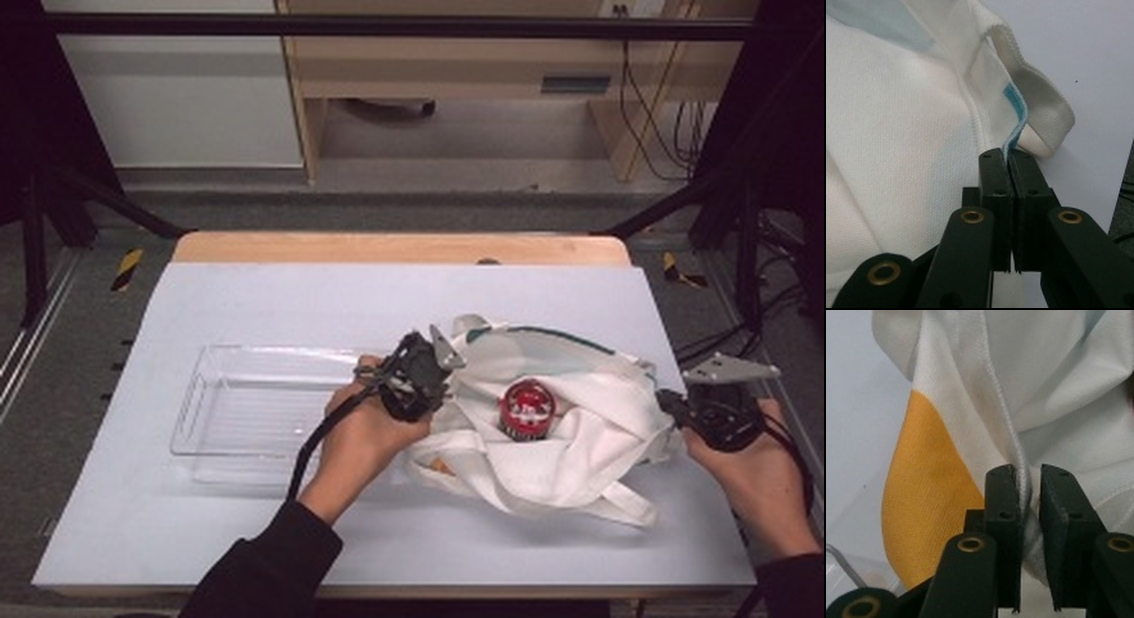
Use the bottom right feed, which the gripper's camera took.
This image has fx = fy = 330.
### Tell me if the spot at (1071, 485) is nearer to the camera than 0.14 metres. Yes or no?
Yes.

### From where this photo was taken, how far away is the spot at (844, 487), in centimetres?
It's roughly 21.3 centimetres from the lens.

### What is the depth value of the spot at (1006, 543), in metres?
About 0.077 metres from the camera.

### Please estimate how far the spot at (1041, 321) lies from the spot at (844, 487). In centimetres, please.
It comes to 15.4 centimetres.

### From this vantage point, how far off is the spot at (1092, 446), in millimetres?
The camera is 180 millimetres from the spot at (1092, 446).

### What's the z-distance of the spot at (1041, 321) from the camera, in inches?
Its depth is about 6.2 inches.

